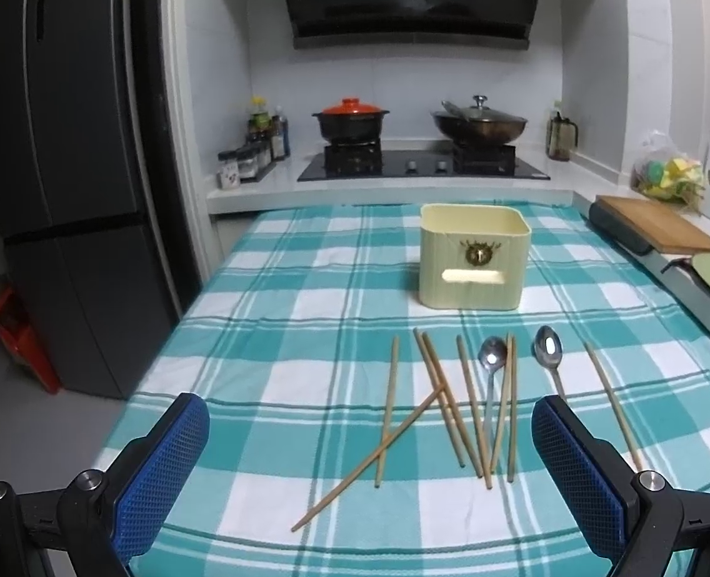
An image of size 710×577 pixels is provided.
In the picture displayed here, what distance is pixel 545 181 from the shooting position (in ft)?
3.246

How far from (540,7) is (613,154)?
0.708 meters

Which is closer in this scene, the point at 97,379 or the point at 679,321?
the point at 679,321

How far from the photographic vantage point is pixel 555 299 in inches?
22.30

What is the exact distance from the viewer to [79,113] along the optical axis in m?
0.818

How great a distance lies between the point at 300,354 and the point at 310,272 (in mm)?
229

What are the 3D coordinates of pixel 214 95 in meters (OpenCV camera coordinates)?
(-0.430, -0.582, 1.014)

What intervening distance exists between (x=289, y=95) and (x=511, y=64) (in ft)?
2.912

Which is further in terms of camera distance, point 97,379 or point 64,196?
point 97,379

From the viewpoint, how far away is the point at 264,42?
125.8 cm

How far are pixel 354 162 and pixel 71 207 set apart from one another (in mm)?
928

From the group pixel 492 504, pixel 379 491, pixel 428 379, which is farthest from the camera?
pixel 428 379

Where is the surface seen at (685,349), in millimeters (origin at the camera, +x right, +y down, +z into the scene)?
(492, 92, 415)

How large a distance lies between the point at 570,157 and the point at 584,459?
1528mm

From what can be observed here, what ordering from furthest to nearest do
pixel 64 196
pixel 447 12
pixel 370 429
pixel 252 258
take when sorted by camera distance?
pixel 447 12
pixel 64 196
pixel 252 258
pixel 370 429

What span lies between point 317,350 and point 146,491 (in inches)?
17.02

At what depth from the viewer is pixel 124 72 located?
0.762 m

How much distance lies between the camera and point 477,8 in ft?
3.355

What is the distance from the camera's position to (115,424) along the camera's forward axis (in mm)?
383

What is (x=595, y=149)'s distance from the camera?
1.102 meters

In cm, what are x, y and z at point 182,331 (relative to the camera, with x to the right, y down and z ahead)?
(-26.7, 6.5, 55.2)

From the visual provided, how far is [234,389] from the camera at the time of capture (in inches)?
17.41

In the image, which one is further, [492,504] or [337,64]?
[337,64]
